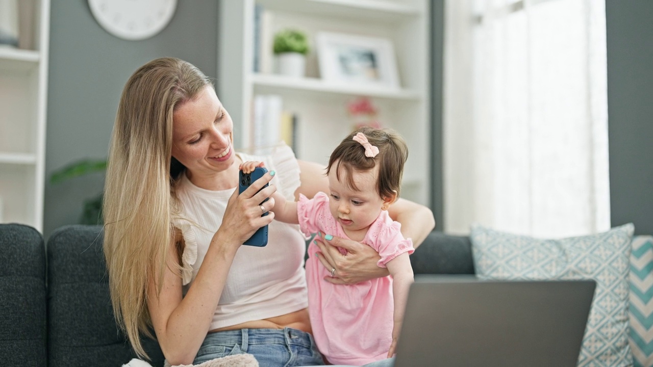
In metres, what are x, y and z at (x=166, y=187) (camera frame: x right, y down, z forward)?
(-0.38, 0.01, 1.40)

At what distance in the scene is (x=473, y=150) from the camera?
2.89m

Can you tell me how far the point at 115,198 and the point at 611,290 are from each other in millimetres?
1484

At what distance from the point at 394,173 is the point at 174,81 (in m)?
0.55

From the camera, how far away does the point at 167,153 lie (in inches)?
54.3

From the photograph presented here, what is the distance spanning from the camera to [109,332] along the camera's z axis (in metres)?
1.60

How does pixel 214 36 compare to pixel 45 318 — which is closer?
pixel 45 318

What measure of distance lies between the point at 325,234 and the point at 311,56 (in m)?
2.04

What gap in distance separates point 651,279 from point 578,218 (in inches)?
19.0

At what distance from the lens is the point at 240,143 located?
113 inches

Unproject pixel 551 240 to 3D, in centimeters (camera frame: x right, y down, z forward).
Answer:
(76, 19, 200)

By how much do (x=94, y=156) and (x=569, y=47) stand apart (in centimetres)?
222

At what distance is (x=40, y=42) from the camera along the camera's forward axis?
2.54m

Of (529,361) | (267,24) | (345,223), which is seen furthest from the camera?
(267,24)

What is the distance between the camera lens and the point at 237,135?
2873 mm

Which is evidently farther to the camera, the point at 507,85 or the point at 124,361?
the point at 507,85

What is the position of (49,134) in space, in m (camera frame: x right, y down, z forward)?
(-1.32, -0.24, 2.83)

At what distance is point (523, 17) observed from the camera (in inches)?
104

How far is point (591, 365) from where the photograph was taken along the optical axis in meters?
1.81

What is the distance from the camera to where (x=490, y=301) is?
943 mm

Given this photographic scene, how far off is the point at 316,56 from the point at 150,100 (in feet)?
6.64

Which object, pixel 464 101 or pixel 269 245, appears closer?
pixel 269 245

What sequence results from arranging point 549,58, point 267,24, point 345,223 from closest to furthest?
point 345,223, point 549,58, point 267,24
